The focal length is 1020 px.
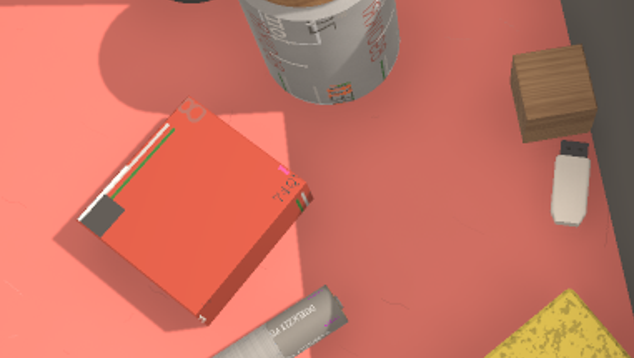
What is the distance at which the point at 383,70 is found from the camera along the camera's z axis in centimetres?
52.3

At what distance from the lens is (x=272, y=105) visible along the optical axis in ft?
1.784

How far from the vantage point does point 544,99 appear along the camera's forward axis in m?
0.488

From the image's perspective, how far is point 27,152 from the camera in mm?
554

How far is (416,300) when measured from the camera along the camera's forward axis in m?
0.502

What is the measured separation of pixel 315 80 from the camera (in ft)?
1.654

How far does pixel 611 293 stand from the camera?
1.606ft
